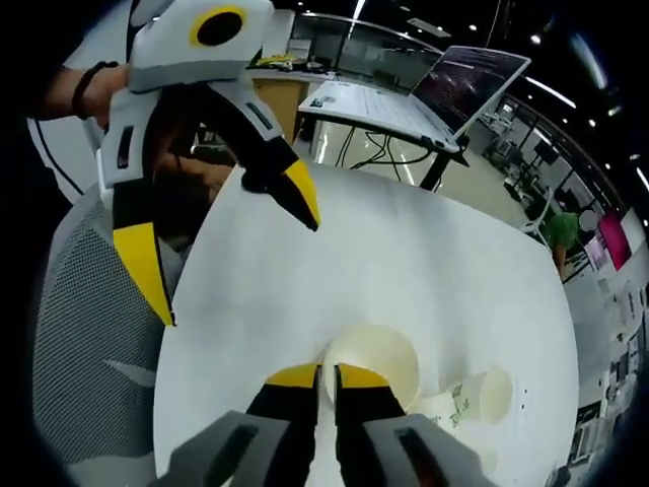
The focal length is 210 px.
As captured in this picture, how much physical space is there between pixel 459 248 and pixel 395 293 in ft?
0.681

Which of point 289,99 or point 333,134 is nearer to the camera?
point 289,99

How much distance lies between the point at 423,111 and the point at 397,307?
425 mm

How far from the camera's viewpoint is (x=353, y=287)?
277 millimetres

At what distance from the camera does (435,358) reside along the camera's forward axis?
0.791 ft

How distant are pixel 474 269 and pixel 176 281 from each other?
0.510m

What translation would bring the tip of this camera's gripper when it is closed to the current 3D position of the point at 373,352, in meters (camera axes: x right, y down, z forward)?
(0.021, 0.010, 0.003)

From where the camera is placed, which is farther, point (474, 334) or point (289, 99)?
point (289, 99)

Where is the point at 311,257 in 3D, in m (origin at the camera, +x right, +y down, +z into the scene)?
(-0.020, 0.001, 0.290)

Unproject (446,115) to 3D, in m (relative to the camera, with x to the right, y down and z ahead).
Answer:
(0.220, -0.259, 0.277)

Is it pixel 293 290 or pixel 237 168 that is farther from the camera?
pixel 237 168

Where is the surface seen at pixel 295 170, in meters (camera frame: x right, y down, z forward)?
(-0.021, -0.057, 0.132)

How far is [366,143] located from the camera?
6.616 ft

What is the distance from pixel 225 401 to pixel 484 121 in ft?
17.567

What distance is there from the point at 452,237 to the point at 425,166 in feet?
6.919

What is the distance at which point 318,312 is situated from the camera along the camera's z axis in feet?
0.816

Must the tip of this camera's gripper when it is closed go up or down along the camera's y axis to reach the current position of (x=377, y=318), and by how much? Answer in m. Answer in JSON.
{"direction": "down", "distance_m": 0.024}

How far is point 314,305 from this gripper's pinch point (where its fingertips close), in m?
0.128

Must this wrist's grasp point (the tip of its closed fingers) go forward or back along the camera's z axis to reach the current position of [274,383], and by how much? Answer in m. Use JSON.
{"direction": "back", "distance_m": 0.043}

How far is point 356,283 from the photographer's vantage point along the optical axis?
0.923 ft

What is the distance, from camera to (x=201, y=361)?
18.5 cm

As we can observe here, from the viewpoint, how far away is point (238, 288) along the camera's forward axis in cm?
24.3

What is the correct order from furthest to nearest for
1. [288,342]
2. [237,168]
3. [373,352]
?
[237,168] > [288,342] > [373,352]

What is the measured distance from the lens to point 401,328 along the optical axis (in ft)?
0.847

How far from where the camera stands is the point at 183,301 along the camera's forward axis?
21.6cm

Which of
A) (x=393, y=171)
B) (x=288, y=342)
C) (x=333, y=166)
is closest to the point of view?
(x=288, y=342)

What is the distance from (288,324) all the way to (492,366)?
34.8 cm
